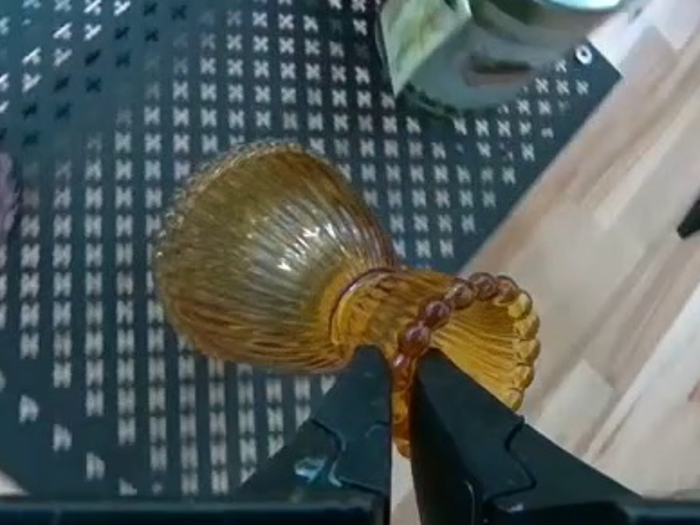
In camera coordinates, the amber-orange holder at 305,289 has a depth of 5.4 in.
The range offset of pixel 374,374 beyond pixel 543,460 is 1.1 in.
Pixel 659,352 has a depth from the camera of 17.9 in.
